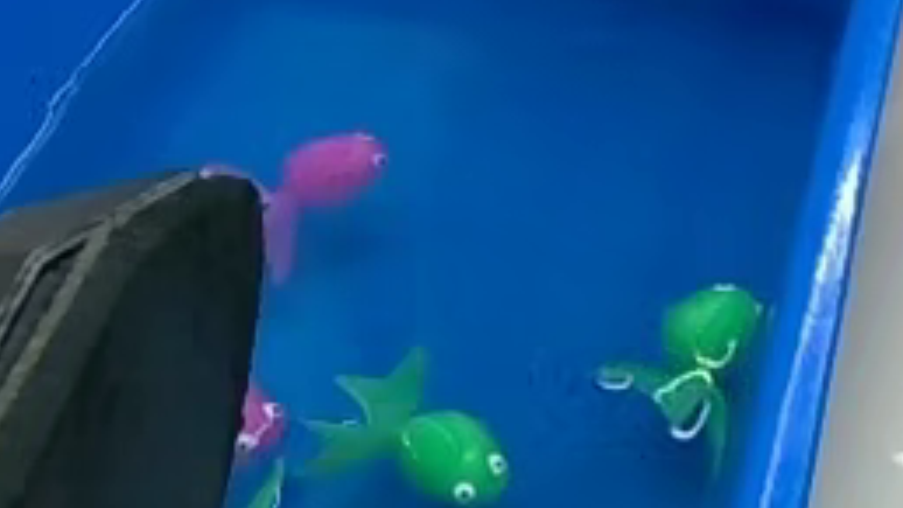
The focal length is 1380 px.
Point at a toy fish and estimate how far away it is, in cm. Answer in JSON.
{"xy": [715, 324], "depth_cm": 27.5}
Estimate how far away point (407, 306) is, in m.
0.29
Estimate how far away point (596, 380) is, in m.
0.28
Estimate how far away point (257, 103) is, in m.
0.34
